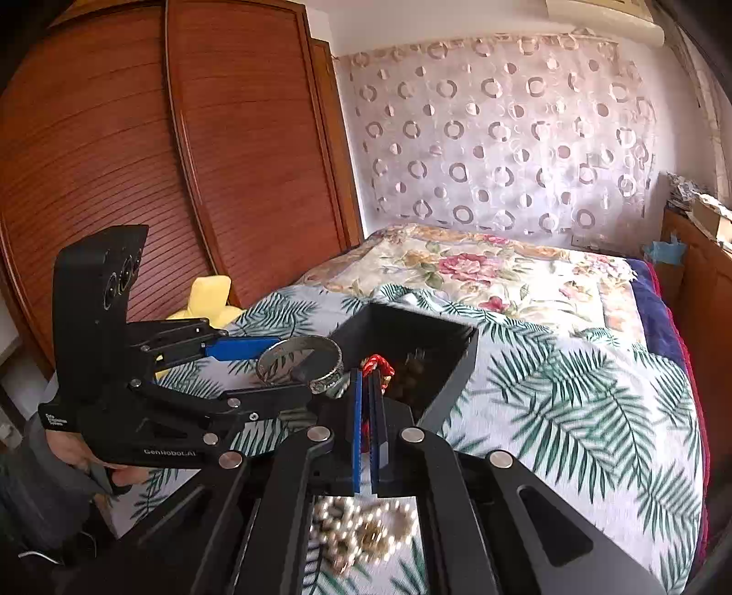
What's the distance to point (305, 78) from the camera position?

97.3 centimetres

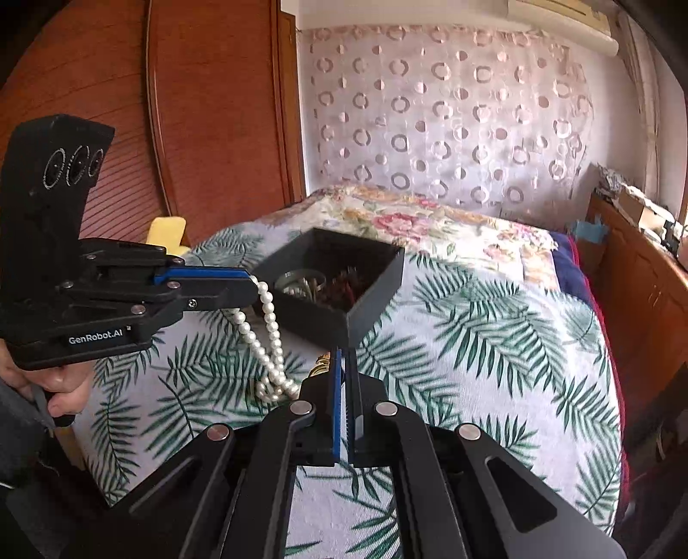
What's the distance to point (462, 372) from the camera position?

21.6 centimetres

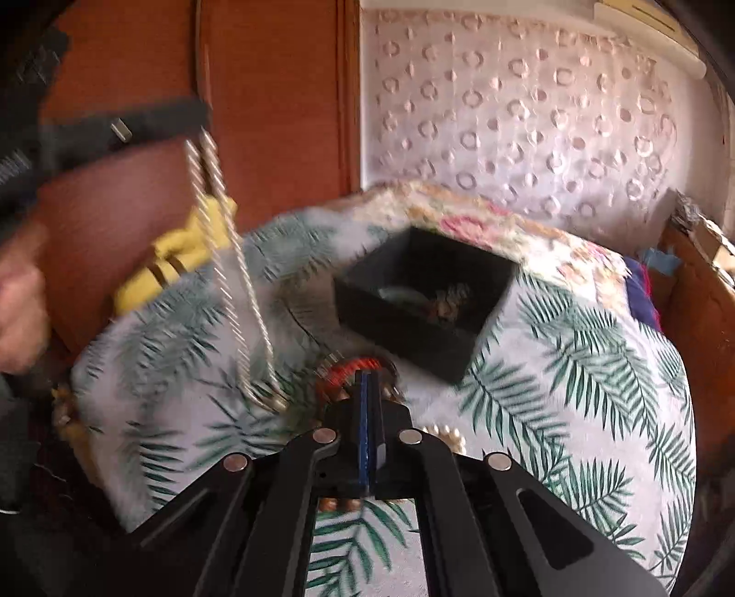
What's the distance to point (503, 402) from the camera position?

19.6 centimetres

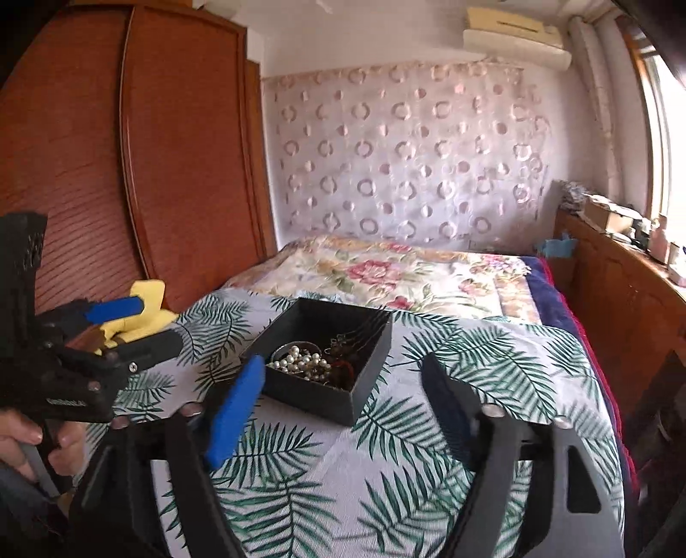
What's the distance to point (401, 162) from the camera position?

182.2 centimetres

